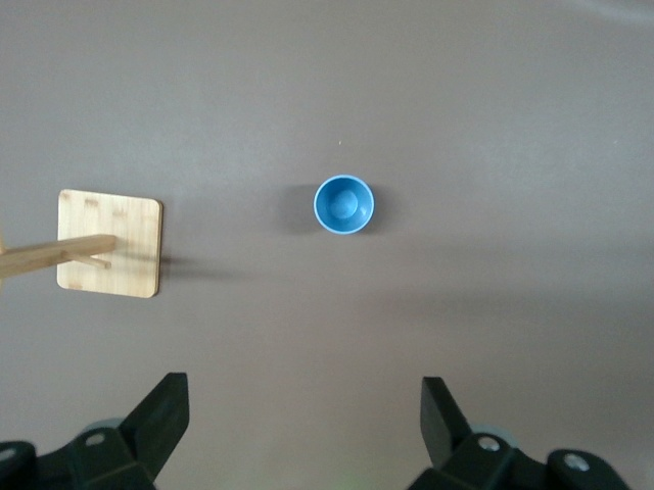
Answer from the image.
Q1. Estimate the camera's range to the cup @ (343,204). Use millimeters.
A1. It's 623 millimeters away.

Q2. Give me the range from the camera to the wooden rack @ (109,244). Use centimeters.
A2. Roughly 60.8 centimeters from the viewpoint.

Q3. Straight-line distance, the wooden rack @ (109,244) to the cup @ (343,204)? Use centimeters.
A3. Roughly 36.7 centimeters.

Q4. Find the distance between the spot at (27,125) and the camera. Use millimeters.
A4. 612 millimeters from the camera.

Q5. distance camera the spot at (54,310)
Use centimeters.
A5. It's roughly 65.0 centimeters from the lens.

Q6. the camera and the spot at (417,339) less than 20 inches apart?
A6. nope

